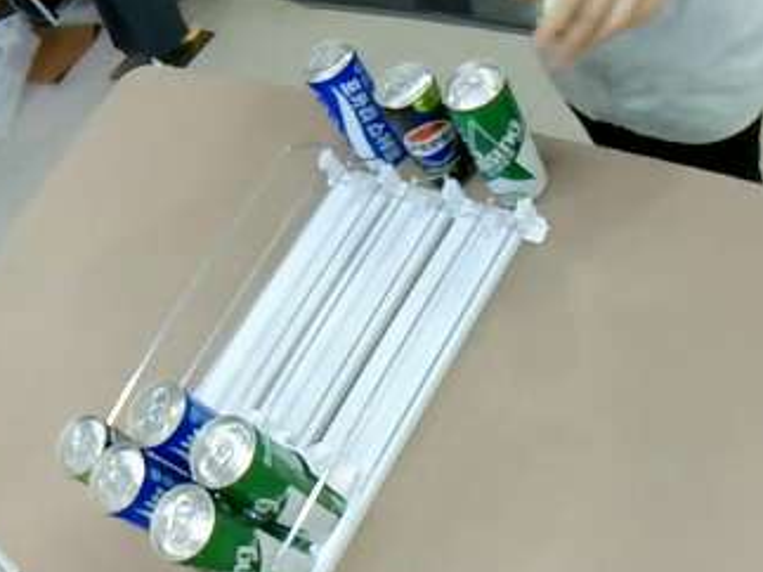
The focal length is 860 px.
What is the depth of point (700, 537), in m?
0.560
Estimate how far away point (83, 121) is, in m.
2.734
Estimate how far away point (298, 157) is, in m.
0.858
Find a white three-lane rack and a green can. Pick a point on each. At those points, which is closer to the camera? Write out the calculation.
White three-lane rack: pixel (381, 265), depth: about 74.5 cm
Green can: pixel (480, 95), depth: about 63.3 cm
Comparison: 63.3 < 74.5
Answer: green can
